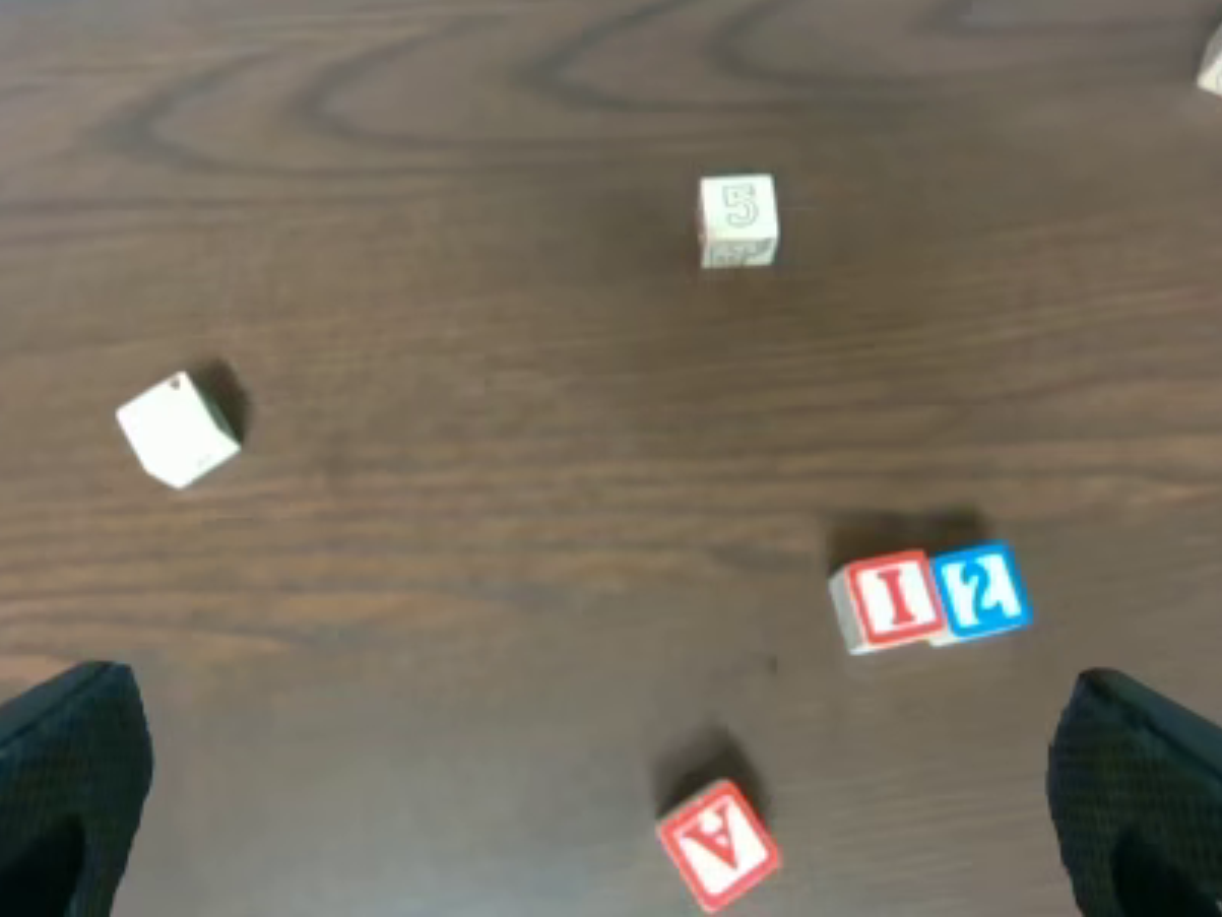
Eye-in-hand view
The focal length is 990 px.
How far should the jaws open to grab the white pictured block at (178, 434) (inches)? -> 1.4in
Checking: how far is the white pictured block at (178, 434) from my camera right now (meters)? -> 0.384m
